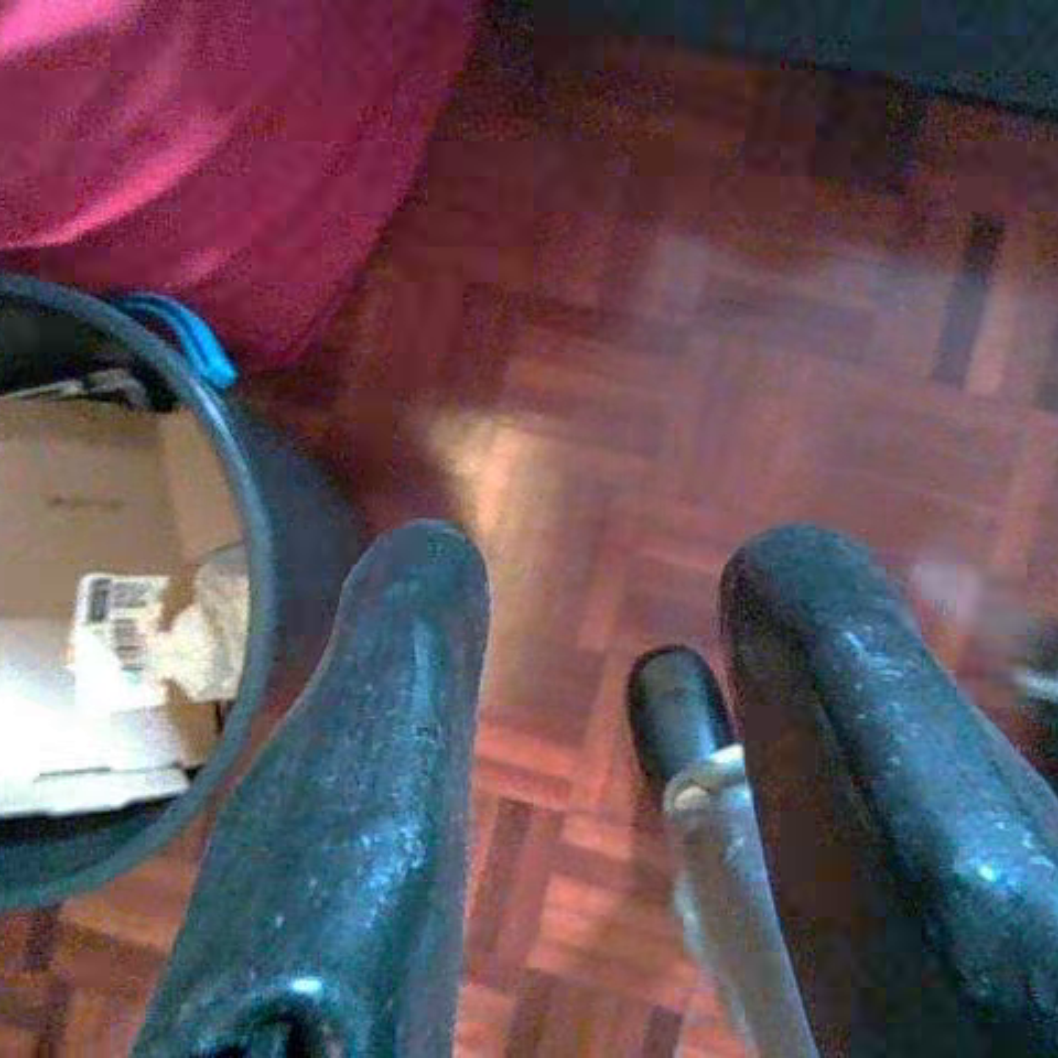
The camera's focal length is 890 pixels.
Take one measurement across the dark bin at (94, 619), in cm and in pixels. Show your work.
True span ≈ 25.3 cm
Endpoints: (94, 298), (94, 887)
Span in pixels = 887 - 298 = 589 px
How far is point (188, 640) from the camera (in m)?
0.48
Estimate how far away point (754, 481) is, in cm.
65.2
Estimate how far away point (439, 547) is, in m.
0.10
